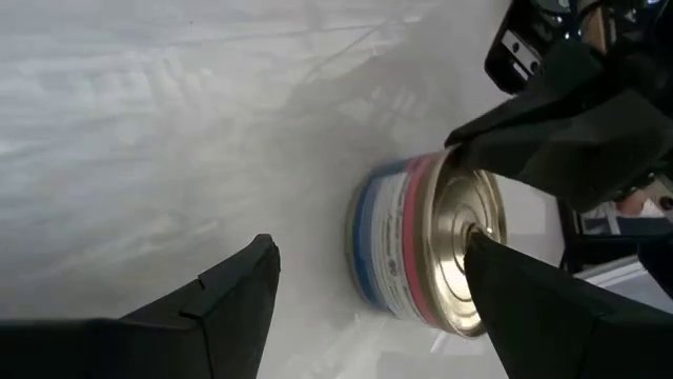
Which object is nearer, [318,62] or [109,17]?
[109,17]

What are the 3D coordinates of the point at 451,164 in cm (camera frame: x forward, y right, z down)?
(14.8, 4.9, -1.2)

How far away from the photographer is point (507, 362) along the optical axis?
0.274 ft

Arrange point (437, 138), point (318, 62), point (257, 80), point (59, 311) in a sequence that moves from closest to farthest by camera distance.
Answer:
point (59, 311), point (257, 80), point (318, 62), point (437, 138)

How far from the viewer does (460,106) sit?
267 millimetres

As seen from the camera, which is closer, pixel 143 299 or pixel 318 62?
pixel 143 299

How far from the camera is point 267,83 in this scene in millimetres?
133

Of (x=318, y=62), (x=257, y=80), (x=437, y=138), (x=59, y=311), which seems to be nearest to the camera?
(x=59, y=311)

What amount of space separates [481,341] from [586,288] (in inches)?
8.77

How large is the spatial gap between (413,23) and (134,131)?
0.631 ft

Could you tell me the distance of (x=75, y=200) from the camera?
85mm

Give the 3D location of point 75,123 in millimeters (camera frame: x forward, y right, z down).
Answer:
(86, -68, -18)

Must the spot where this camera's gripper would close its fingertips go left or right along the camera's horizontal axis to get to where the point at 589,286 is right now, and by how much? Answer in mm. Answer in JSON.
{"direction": "right", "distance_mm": 41}

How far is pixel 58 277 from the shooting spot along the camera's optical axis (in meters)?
0.081

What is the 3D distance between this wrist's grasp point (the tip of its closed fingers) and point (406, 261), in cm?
3.5

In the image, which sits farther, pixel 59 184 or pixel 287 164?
pixel 287 164

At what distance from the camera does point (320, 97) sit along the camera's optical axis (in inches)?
6.05

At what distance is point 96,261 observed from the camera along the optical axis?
0.087 metres

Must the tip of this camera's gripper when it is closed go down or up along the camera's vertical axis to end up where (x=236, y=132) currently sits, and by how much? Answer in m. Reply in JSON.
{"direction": "up", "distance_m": 0.041}

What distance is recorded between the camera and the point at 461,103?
0.269 meters

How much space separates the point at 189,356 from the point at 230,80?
0.095 m

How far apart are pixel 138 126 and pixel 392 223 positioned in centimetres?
9.9

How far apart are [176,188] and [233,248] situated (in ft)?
0.090

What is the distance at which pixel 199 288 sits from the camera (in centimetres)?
6.9

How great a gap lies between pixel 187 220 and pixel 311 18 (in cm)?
10.6

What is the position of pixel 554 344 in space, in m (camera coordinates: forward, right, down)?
(0.067, 0.043, 0.030)

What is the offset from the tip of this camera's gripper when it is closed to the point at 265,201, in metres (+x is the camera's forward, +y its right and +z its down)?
(0.018, -0.038, -0.016)
